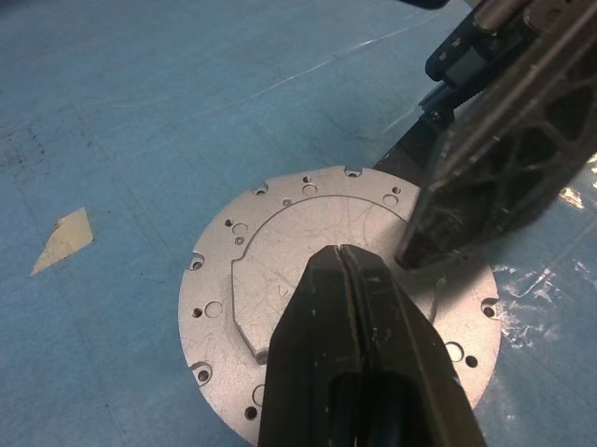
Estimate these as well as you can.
more distant: point column 458, row 79 or point column 350, row 277: point column 458, row 79
point column 469, row 25 distance from lens: 0.13 metres
estimated depth of point column 224, row 372: 0.10 metres
range to point column 531, row 252: 0.16 metres
